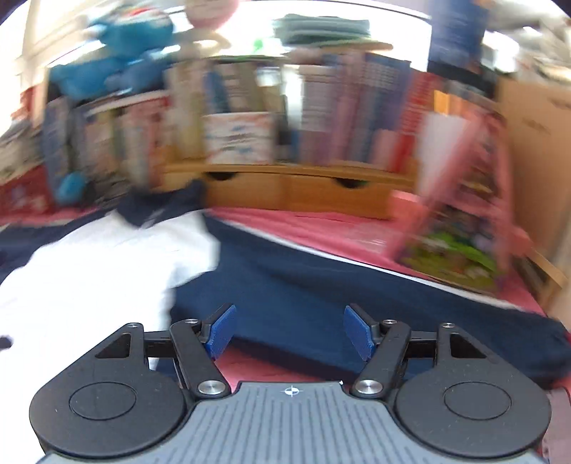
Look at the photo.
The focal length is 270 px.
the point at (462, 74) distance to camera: 13.1 inches
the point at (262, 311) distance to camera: 8.7 inches
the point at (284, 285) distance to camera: 9.8 inches
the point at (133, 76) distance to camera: 16.2 inches
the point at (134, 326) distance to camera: 3.2 inches
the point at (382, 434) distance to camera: 1.6 inches
